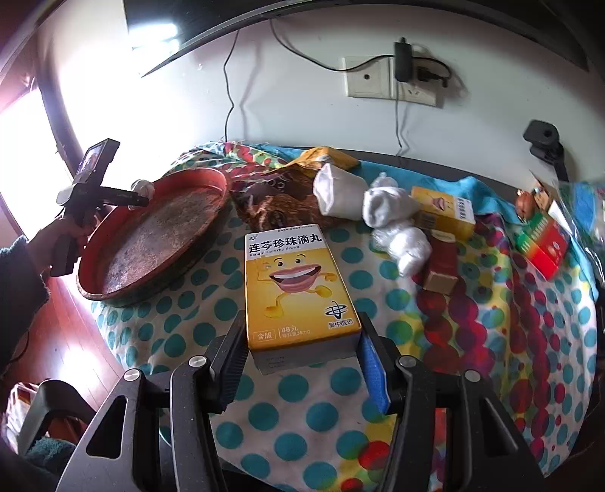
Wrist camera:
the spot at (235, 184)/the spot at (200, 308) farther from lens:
spot at (235, 184)
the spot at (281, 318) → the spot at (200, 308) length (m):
0.15
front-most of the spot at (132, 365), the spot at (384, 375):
spot at (384, 375)
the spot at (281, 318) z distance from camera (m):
0.10
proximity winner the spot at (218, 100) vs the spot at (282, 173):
spot at (282, 173)
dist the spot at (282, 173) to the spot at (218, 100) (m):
0.38
